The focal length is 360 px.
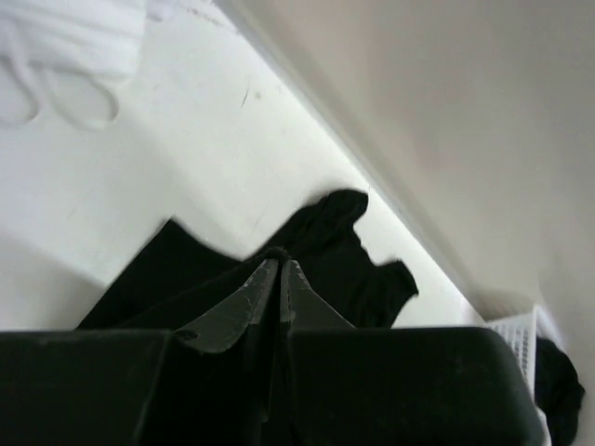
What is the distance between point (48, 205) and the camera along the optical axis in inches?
10.18

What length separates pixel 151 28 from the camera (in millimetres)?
330

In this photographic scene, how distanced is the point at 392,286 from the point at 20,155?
0.456 meters

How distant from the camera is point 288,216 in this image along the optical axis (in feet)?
1.362

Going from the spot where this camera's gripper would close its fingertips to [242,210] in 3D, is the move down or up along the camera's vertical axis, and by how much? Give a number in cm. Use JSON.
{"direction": "up", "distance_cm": 3.5}

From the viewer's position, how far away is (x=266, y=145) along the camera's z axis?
406 millimetres

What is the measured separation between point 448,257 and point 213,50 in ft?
1.721

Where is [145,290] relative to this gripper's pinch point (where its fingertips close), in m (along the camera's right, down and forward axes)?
(-0.114, 0.034, 0.147)

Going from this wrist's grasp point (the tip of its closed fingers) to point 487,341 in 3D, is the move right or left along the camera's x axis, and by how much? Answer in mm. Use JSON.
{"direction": "right", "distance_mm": 23}

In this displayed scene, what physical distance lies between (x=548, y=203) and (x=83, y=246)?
0.544 m

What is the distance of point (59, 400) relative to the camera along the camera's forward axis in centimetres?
3.0

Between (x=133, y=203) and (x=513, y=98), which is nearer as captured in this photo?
(x=133, y=203)

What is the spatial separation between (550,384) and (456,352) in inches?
35.32

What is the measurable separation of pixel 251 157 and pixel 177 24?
14.6 centimetres

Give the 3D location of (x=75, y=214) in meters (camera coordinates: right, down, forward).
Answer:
(-0.161, -0.011, 0.270)

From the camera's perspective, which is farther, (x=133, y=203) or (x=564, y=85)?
(x=564, y=85)

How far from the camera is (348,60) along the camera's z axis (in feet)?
1.394

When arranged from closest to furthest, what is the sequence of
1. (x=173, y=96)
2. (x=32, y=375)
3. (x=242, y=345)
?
(x=32, y=375), (x=242, y=345), (x=173, y=96)

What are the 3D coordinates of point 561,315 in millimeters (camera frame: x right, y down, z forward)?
(515, 166, 680)

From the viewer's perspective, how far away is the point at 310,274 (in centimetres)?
42.1

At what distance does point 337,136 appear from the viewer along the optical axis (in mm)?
497

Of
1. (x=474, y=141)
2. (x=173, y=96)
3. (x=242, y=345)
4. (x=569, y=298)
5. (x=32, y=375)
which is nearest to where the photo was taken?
(x=32, y=375)

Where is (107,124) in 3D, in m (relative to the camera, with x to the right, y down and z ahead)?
(-0.149, -0.084, 0.293)

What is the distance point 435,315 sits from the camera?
613mm

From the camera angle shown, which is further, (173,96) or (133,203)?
(173,96)

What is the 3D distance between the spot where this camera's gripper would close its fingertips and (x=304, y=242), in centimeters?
27.2

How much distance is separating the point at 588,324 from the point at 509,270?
205mm
